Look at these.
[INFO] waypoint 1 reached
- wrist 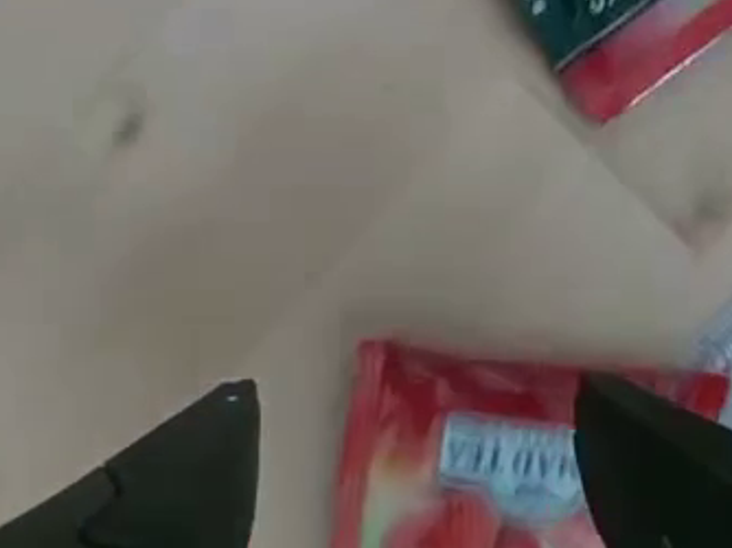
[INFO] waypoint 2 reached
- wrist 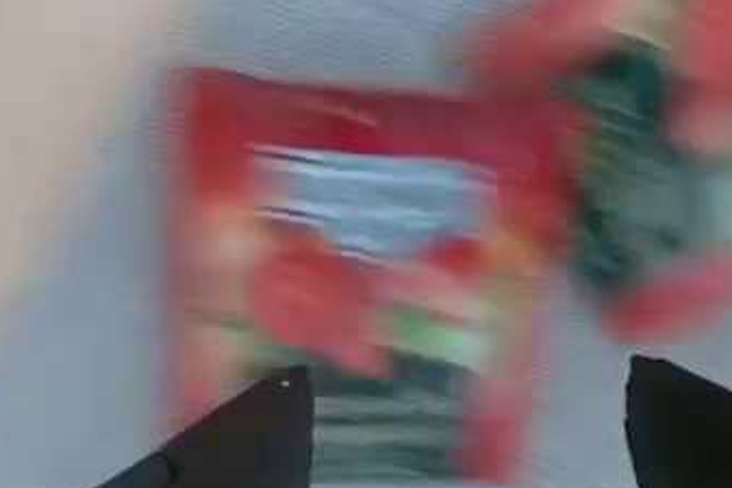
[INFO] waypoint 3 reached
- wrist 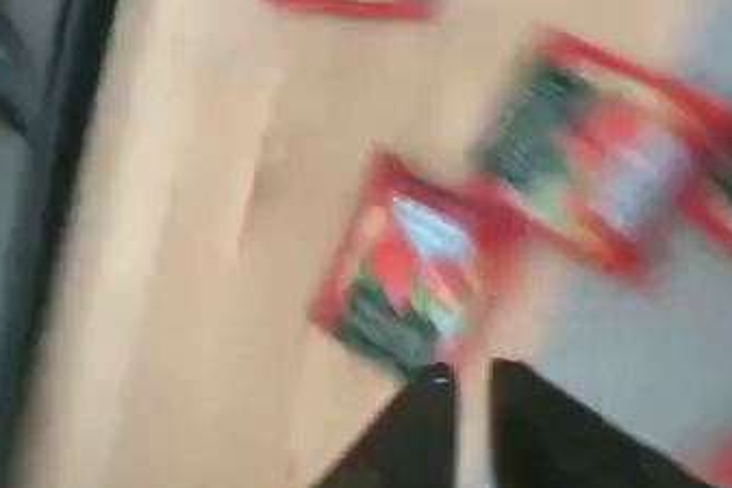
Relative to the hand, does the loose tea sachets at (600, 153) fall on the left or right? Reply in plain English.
Pretty sure it's right.
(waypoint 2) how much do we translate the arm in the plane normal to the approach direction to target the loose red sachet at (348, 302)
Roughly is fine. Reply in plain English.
You'd go 2cm to the left and 1cm up.
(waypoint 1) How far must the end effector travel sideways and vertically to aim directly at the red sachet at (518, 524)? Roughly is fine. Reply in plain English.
2cm to the right and 3cm down.
